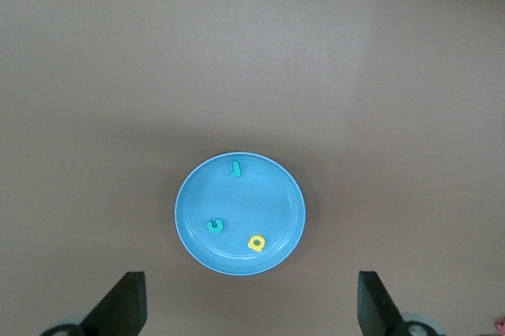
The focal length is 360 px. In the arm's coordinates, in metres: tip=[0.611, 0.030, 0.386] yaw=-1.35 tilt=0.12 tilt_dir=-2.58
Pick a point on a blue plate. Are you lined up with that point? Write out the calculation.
Blue plate: at (240, 208)
Going straight down, the gripper lands at: (258, 132)
Offset right in the image ≈ -0.031 m
Offset up in the image ≈ -0.119 m
Image right, in the arm's axes = (cos(yaw), sin(yaw)) = (cos(-1.35), sin(-1.35)) = (0.219, -0.976)
Image up, in the arm's axes = (-sin(yaw), cos(yaw)) = (0.976, 0.219)
Move = offset right × image right + offset up × image up = -0.031 × (0.219, -0.976) + (-0.119) × (0.976, 0.219) = (-0.123, 0.004) m
Goal = tip + move = (0.611, 0.030) + (-0.123, 0.004) = (0.488, 0.034) m
Length of the move = √((-0.123)² + 0.004²) = 0.123 m
Lined up (within 0.02 m)? 0.123 ≥ 0.02, so no
